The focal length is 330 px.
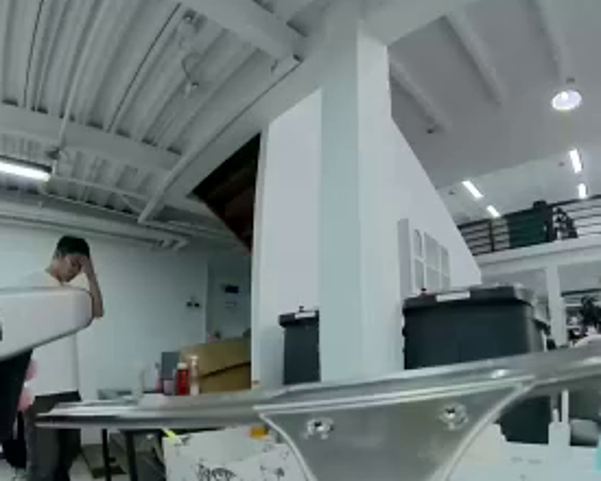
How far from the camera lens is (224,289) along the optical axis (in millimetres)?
4490

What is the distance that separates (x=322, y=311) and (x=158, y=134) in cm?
235.4

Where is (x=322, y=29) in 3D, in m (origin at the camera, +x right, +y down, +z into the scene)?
(0.071, -1.143, 1.733)

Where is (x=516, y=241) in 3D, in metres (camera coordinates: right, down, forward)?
(3.883, -0.138, 5.238)

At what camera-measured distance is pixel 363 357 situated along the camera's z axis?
3.236 feet

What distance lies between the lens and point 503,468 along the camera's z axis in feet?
2.07

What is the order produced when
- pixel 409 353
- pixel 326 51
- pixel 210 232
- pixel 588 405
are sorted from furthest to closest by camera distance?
1. pixel 210 232
2. pixel 326 51
3. pixel 409 353
4. pixel 588 405

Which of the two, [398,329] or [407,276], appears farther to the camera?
[407,276]

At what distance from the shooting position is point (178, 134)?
2800 mm

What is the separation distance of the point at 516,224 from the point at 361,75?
5409 mm

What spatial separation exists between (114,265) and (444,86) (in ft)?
18.11

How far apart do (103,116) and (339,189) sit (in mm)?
2277

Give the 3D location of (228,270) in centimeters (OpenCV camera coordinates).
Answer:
(-98.7, 38.3, 460.7)

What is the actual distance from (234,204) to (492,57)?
4.57m

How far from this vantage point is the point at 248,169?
2954 millimetres

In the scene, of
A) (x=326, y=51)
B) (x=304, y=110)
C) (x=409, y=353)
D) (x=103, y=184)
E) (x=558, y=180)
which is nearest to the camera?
(x=409, y=353)

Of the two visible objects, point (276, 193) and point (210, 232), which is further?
point (210, 232)

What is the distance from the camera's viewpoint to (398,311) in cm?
117.2

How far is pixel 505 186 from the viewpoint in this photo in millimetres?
5630

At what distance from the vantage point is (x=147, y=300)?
3.93 meters

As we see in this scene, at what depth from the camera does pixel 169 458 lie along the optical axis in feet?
3.25

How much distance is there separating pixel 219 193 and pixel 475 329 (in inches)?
110.85

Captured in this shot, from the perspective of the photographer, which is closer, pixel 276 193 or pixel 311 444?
pixel 311 444
